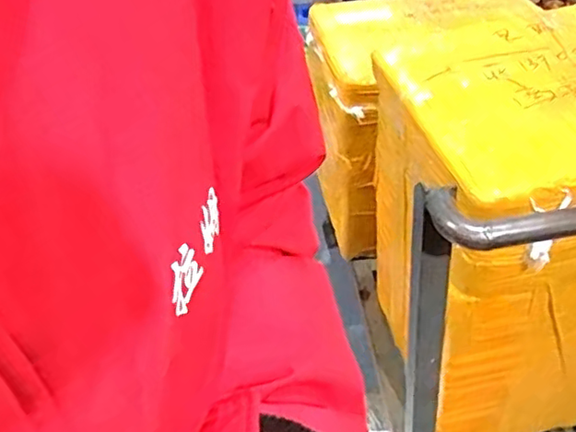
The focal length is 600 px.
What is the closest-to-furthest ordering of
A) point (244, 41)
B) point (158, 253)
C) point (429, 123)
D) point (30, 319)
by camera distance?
1. point (30, 319)
2. point (158, 253)
3. point (244, 41)
4. point (429, 123)

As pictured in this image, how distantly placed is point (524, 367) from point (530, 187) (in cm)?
35.3

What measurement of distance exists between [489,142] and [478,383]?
1.320 feet

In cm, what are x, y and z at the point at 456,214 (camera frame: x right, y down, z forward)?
(17.6, -0.2, 61.2)

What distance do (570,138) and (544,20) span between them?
1.205 ft

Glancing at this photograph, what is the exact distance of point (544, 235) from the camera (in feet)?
1.96

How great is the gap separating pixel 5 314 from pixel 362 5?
1430 mm

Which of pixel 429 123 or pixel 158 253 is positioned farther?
pixel 429 123

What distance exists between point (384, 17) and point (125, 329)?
1334 millimetres

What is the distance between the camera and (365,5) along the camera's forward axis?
145.6 centimetres

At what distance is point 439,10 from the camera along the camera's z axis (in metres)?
1.41

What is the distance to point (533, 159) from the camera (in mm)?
759

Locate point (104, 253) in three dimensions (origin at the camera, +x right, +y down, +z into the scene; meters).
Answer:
(-0.050, 0.010, 0.178)

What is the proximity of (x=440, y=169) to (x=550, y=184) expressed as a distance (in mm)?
148

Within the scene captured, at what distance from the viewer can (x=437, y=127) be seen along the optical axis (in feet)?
2.74

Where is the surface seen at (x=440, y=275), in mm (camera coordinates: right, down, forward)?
(191, 74, 733)

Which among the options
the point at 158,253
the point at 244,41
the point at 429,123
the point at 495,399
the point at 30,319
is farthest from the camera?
the point at 495,399

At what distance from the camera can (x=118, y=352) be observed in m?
0.18

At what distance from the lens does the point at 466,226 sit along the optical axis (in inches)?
23.74

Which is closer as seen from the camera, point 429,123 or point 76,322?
point 76,322

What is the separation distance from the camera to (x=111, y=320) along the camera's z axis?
0.595 feet

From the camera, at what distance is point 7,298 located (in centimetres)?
14.9

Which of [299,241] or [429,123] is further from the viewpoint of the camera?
[429,123]
